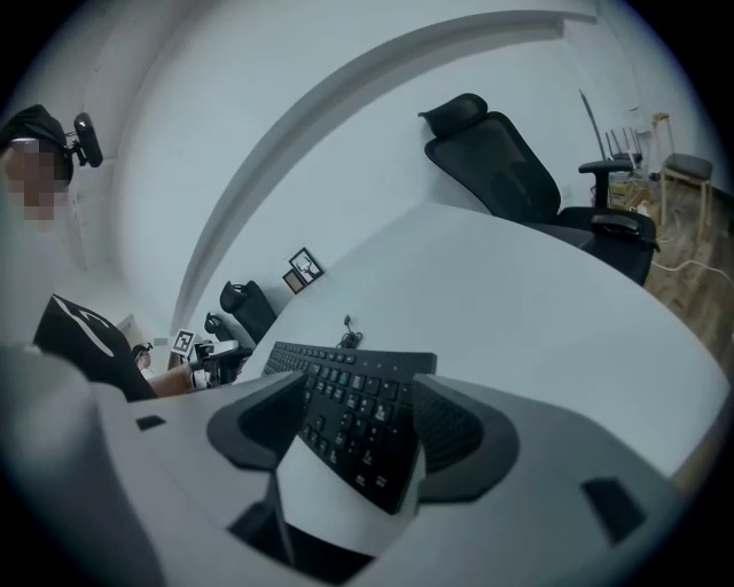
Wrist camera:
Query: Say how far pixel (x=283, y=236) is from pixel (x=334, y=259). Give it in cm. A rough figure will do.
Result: 33
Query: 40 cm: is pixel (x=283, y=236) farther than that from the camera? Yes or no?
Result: yes
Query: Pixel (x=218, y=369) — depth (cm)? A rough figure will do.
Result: 35
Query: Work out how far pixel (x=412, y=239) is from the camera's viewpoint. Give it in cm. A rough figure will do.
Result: 48
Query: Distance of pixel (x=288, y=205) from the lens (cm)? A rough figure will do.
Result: 84
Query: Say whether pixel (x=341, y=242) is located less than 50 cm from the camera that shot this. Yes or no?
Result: no
